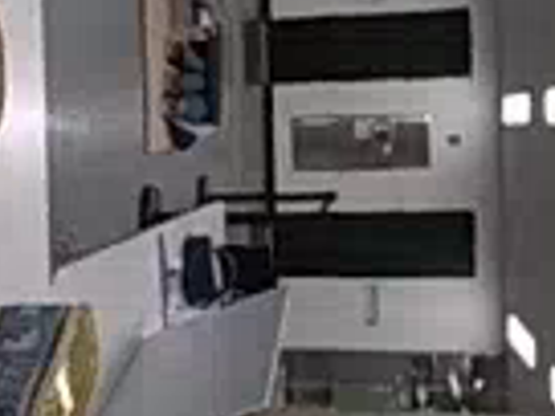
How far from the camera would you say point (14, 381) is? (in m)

Depth: 0.447 m.

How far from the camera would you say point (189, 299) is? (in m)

Depth: 1.572 m.

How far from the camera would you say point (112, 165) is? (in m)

Depth: 4.279 m.

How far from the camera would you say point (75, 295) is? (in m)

Depth: 1.008 m.

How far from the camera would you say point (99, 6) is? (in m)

Depth: 4.055 m.

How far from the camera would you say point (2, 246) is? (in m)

Depth: 0.512 m.

